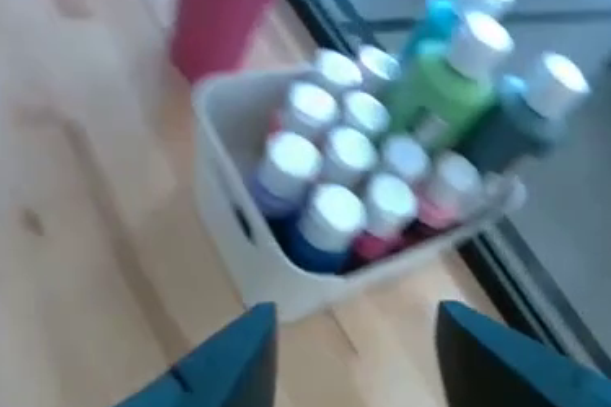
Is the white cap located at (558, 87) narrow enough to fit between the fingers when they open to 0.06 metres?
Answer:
yes
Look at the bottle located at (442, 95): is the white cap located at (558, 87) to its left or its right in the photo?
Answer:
right
